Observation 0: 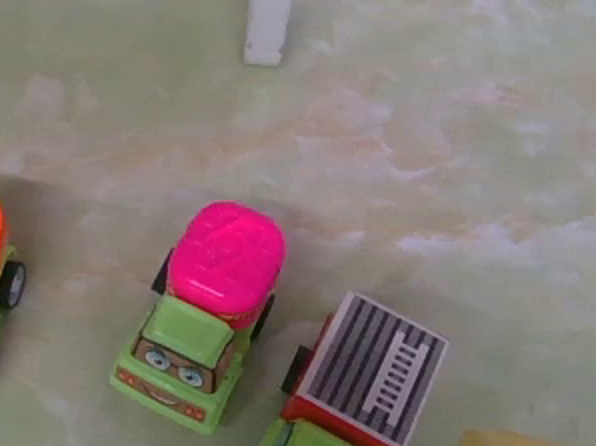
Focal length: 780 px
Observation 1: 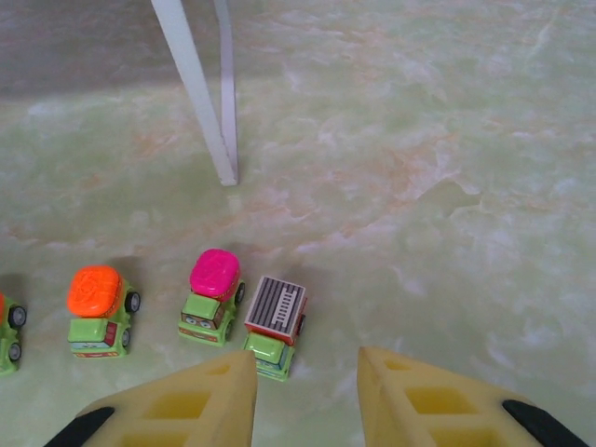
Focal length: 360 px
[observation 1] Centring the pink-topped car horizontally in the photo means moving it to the right.
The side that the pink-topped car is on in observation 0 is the left.
